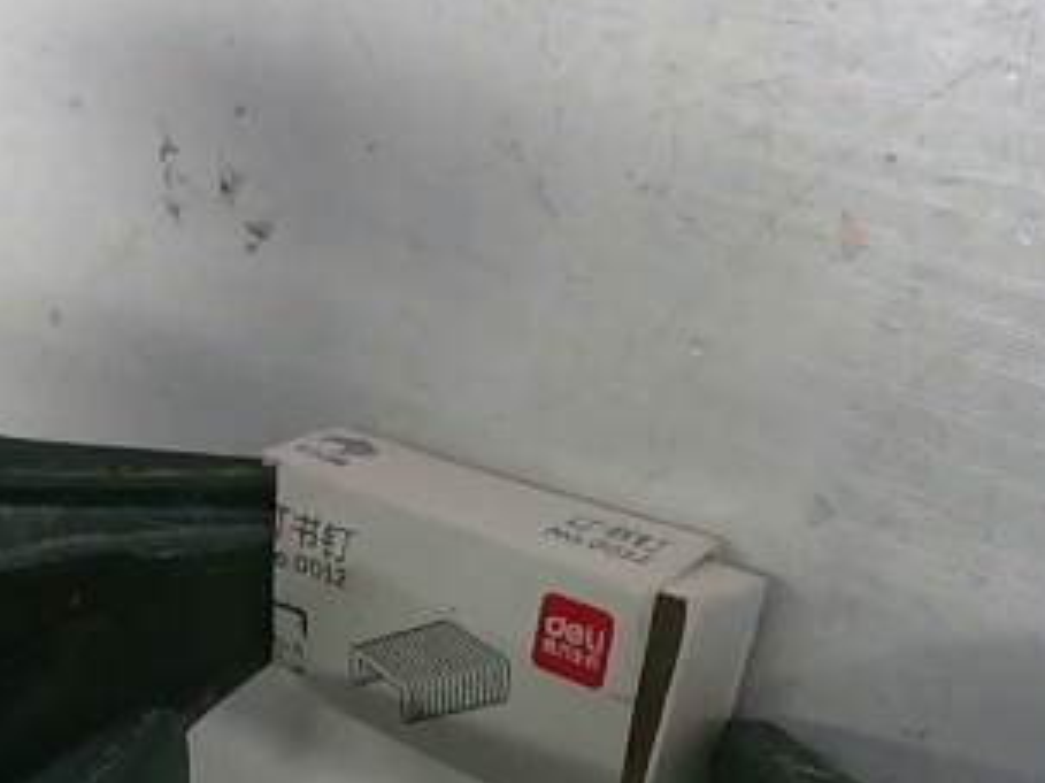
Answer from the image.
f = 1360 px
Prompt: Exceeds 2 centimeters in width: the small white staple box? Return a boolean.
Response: true

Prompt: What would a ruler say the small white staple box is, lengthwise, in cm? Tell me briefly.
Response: About 5.5 centimeters.

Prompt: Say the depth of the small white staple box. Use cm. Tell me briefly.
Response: The depth is 13.9 centimeters.

